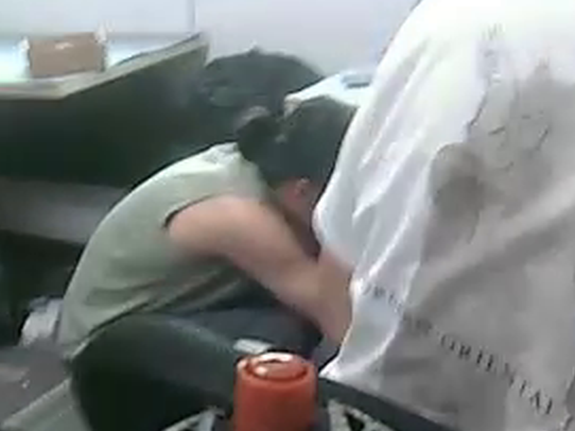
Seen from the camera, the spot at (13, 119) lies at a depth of 264.3 centimetres.
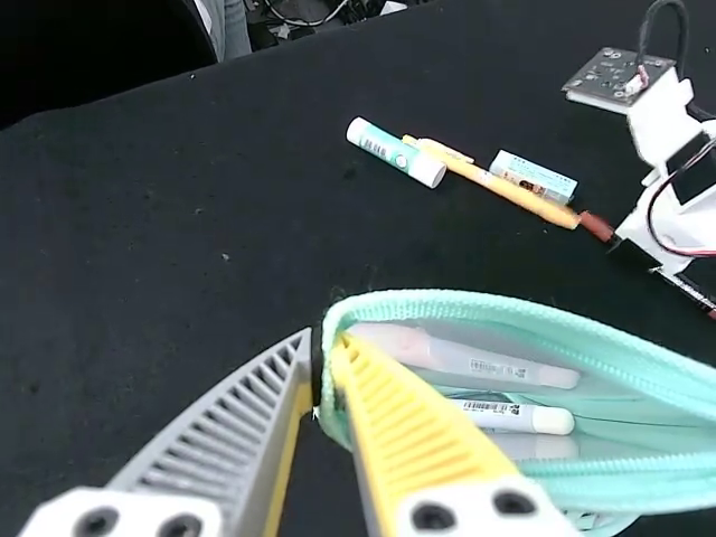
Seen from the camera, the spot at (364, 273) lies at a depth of 30.7 centimetres.
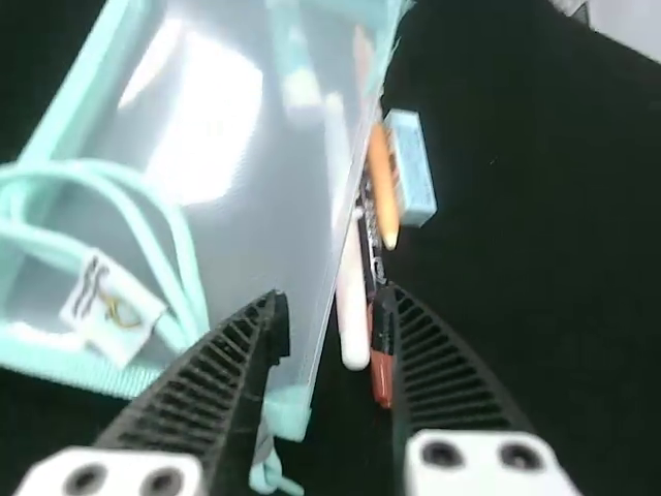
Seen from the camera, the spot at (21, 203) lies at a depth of 17.2 centimetres.
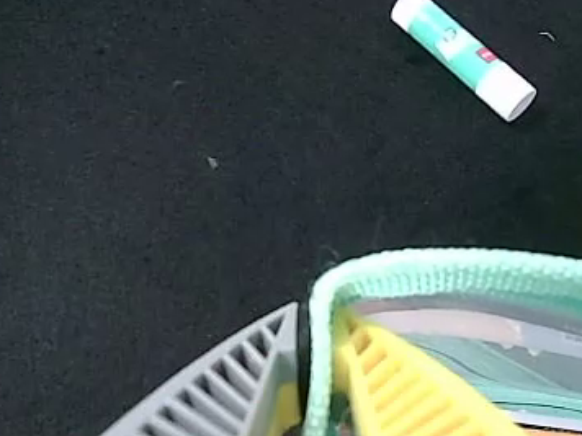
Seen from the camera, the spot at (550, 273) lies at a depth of 13.0 centimetres.
